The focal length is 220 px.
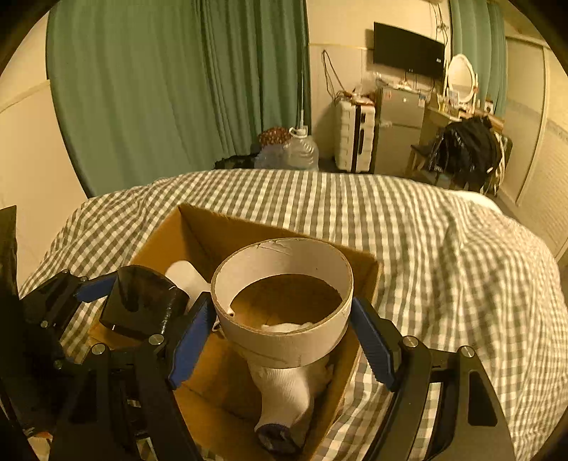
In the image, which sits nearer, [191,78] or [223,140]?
[191,78]

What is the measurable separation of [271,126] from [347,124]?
885 mm

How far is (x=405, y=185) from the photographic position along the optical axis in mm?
357

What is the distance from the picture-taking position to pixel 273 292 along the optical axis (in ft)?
0.873

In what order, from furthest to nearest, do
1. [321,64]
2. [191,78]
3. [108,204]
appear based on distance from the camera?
[321,64]
[191,78]
[108,204]

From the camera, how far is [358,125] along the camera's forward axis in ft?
4.676

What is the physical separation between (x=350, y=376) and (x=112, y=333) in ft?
0.730

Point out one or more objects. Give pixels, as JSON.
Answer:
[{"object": "white ring", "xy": [284, 305]}]

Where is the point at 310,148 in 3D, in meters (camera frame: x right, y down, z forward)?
(0.184, -0.625, 1.431)

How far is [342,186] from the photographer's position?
1.227 ft

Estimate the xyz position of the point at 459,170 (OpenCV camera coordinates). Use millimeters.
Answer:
(964, -374, 865)

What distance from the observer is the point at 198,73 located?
139.1 cm

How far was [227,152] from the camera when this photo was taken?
82.13 inches

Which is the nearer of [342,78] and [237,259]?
[237,259]

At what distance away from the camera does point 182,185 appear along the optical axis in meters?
0.420

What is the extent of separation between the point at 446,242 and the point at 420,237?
0.046 metres

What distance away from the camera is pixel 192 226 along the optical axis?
24.2 cm

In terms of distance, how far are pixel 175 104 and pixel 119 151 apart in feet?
2.078
